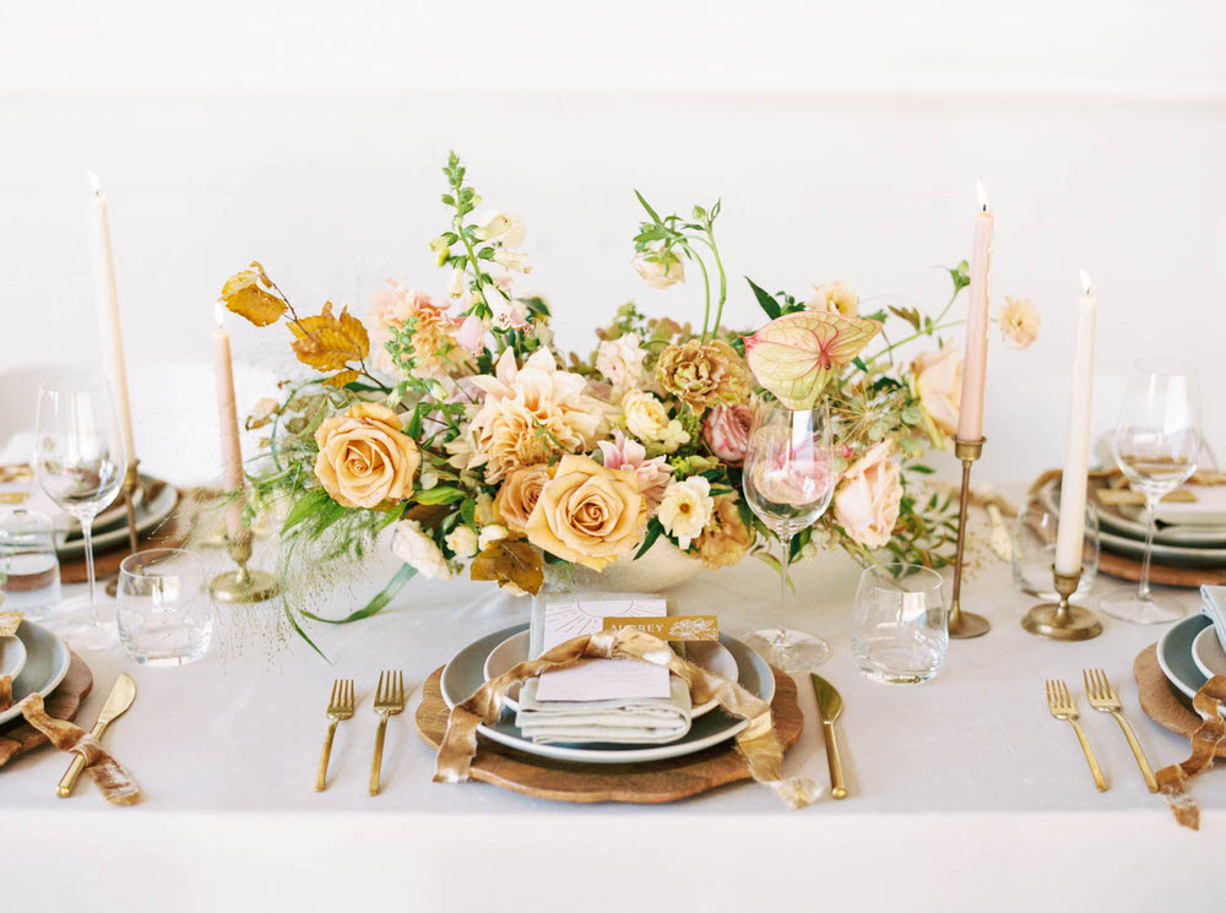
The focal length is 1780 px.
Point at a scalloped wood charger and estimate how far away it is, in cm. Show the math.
Position in the image: (605, 773)
Edge pixels: (424, 740), (788, 748)
Size in the image = sqrt((788 - 424)**2 + (748 - 740)**2) = 364 px
Real size ~ 28.8 cm
Depth = focal length * real size / size in the image = 1780 * 28.8 / 364 = 140.8 cm
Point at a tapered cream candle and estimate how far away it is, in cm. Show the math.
Position in the image: (1078, 439)
Edge pixels: (1068, 571), (1085, 272)
Size in the image = sqrt((1085 - 1068)**2 + (571 - 272)**2) = 299 px
Real size ~ 27.8 cm
Depth = focal length * real size / size in the image = 1780 * 27.8 / 299 = 165.5 cm
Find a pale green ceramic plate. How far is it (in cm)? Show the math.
Position in the image: (597, 753)
Edge pixels: (443, 699), (769, 699)
Size in the image = 769 - 443 = 326 px
Real size ~ 26.5 cm
Depth = focal length * real size / size in the image = 1780 * 26.5 / 326 = 144.7 cm
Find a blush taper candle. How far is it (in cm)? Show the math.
Position in the image: (977, 329)
Edge pixels: (970, 439), (982, 186)
Size in the image = sqrt((982 - 970)**2 + (439 - 186)**2) = 253 px
Real size ~ 23.2 cm
Depth = focal length * real size / size in the image = 1780 * 23.2 / 253 = 163.2 cm
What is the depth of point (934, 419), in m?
1.703
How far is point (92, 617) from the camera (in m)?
1.676
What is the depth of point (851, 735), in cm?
148.3
